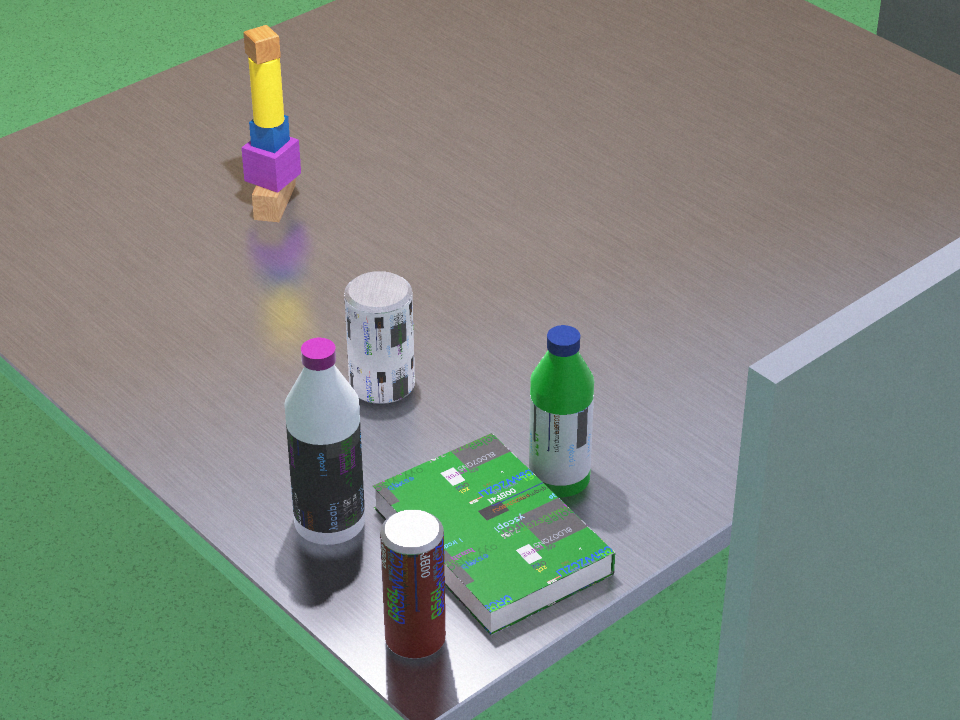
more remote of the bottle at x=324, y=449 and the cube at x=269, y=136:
cube
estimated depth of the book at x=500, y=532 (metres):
1.81
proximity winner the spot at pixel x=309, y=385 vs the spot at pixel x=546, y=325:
spot at pixel x=309, y=385
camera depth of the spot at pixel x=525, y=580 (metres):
1.77
